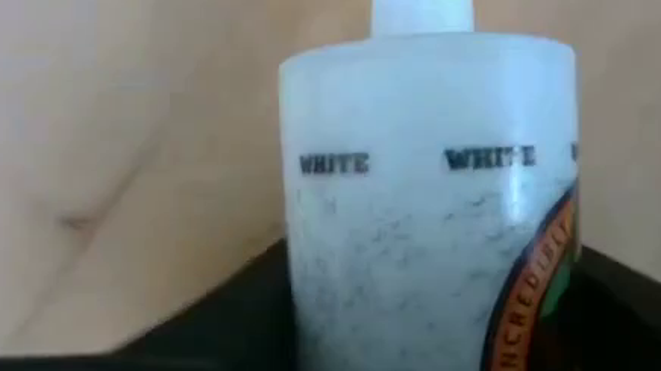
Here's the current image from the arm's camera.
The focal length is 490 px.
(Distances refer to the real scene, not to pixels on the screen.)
**How far is pixel (397, 323) located from pixel (511, 194)? Tell me briefly.**
approx 0.023m

**Compute the depth of pixel (513, 309) in camera coordinates. Tell me briefly.**
Pixel (513, 309) sits about 0.066m away.

**What's the depth of pixel (397, 323) in this frame? Tell me briefly.**
About 0.067m from the camera.

**Who is nearer to the camera, pixel (75, 262) or pixel (350, 62)? Tell me briefly.**
Pixel (350, 62).

**Pixel (525, 255) from pixel (513, 309), distance? Tell me briefly.**
About 0.008m, straight-line.

